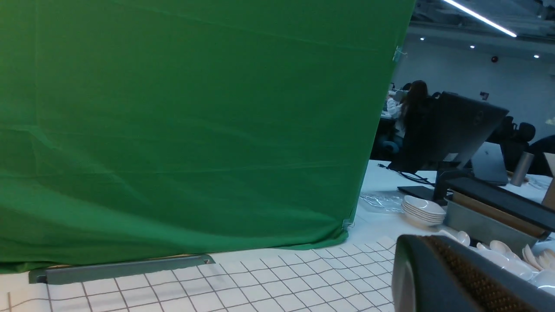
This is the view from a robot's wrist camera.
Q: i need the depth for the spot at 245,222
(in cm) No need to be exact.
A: I'd estimate 81 cm.
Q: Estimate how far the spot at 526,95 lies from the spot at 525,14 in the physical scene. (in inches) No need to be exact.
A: Around 49 in, point to point.
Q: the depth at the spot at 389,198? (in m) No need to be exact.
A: 1.45 m from the camera.
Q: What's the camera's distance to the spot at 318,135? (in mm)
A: Around 844 mm.
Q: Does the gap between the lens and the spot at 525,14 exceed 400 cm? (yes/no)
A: yes
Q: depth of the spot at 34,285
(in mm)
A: Roughly 561 mm from the viewpoint.
